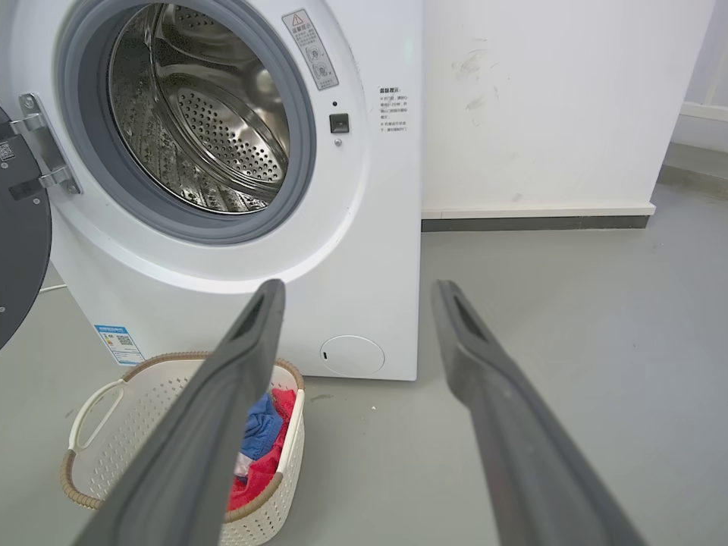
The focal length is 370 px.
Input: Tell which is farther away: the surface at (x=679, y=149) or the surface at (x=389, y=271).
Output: surface at (x=679, y=149)
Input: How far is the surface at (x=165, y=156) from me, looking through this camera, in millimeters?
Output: 780
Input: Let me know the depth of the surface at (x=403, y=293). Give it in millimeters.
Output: 570
